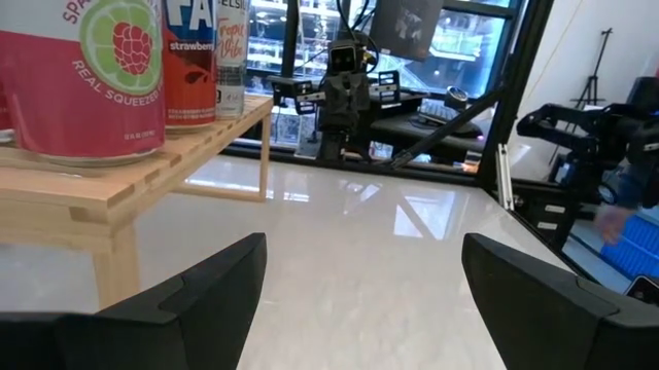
Depth-wise, the point at column 457, row 80 exceeds the point at column 273, row 316 by three hundred twenty-six centimetres.
Depth-wise, of the point at column 174, row 161 and the point at column 205, row 331, the nearer is the point at column 205, row 331.
The point at column 222, row 133 is at a depth of twenty-eight centimetres.
Depth-wise, of the point at column 29, row 97 and the point at column 644, row 54, the nearer is the point at column 29, row 97.
The direct distance between the point at column 644, row 54 and the point at column 29, row 97 works out to four hundred forty-six centimetres.
